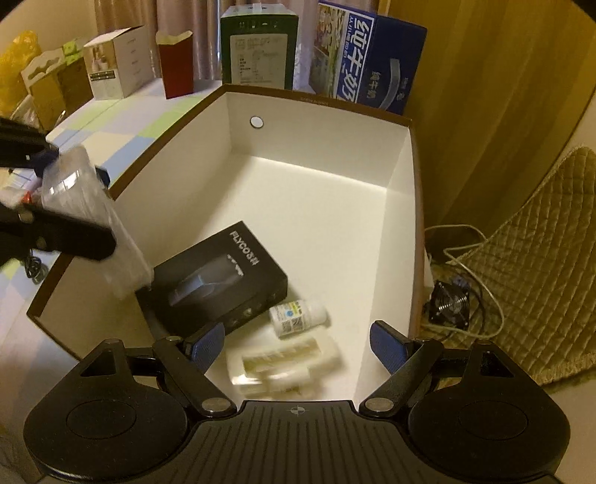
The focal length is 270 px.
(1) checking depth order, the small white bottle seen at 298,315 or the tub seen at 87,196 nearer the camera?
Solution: The tub
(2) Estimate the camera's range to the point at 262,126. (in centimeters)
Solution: 34.9 cm
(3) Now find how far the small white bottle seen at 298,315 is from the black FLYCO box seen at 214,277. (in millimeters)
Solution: 79 mm
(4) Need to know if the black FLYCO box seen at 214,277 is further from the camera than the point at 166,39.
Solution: No
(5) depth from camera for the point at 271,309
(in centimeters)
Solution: 24.1 cm
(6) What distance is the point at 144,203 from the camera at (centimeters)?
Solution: 23.9 cm
